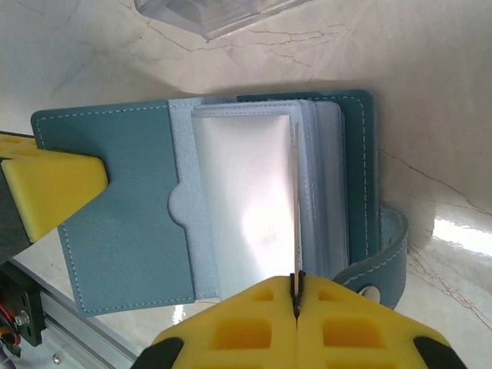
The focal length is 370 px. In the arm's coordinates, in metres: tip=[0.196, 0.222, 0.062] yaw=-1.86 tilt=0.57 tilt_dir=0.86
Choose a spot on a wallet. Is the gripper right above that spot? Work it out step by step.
Wallet: pixel (190, 224)
Where the gripper would land: (365, 227)
Offset right in the image ≈ -0.089 m
Offset up in the image ≈ -0.016 m
Image right, in the arm's axes = (cos(yaw), sin(yaw)) = (cos(-1.86), sin(-1.86)) = (-0.285, -0.958)
Image up, in the arm's axes = (-sin(yaw), cos(yaw)) = (0.958, -0.285)
Move = offset right · image right + offset up · image up = -0.089 · (-0.285, -0.958) + (-0.016) · (0.958, -0.285) = (0.010, 0.090) m
Goal = tip + move = (0.196, 0.222) + (0.010, 0.090) = (0.206, 0.312) m
Length of the move = √(0.010² + 0.090²) = 0.091 m
Lined up (within 0.02 m)? 0.091 ≥ 0.02, so no
